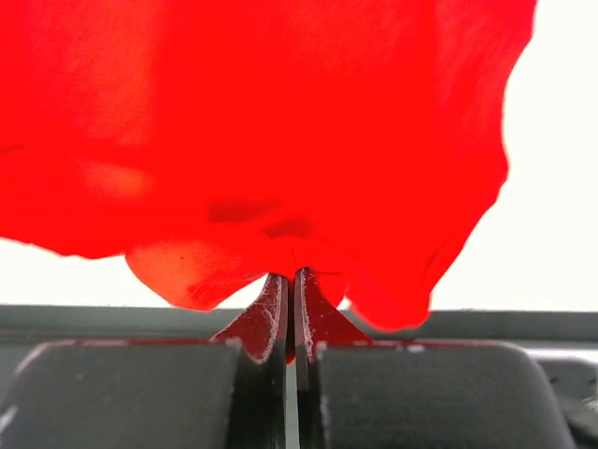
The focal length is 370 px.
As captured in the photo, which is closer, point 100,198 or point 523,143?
point 100,198

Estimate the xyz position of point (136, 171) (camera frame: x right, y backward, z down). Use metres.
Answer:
(-0.132, -0.299, -0.044)

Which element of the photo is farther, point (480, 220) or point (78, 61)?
point (480, 220)

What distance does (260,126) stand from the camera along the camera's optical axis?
12.05 inches

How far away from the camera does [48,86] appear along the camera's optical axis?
0.960 ft

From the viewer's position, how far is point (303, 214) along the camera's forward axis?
0.314m

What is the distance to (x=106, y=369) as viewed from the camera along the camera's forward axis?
33mm

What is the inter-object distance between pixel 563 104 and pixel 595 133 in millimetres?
42

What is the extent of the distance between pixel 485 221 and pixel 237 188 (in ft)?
0.740

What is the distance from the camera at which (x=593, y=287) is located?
347mm

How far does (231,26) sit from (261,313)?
0.278 meters

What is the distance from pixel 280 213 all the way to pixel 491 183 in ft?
0.631

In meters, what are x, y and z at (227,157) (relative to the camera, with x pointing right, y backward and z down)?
(-0.058, -0.306, -0.057)

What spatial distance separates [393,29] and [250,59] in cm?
12.3

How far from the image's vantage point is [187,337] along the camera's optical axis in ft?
1.049

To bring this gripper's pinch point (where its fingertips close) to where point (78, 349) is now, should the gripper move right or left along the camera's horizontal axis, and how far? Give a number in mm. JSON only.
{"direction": "left", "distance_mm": 19}

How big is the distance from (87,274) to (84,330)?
0.050 meters

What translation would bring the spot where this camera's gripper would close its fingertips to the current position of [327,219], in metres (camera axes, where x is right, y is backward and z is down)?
(0.028, -0.167, -0.026)

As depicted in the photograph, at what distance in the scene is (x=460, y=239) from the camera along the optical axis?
1.081 feet

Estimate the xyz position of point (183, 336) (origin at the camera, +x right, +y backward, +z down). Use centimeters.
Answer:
(-10.0, -31.9, 9.7)

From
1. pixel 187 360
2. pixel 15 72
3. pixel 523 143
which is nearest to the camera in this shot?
pixel 187 360

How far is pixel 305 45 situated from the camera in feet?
0.992

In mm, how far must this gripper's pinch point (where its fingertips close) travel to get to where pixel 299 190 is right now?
171

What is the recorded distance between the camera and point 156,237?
0.967 feet

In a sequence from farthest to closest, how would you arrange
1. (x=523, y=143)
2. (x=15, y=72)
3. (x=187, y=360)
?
(x=523, y=143) > (x=15, y=72) > (x=187, y=360)

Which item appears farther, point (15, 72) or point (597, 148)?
point (597, 148)

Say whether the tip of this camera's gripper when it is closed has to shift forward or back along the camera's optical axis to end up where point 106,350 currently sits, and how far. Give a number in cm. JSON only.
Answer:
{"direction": "back", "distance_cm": 11.4}
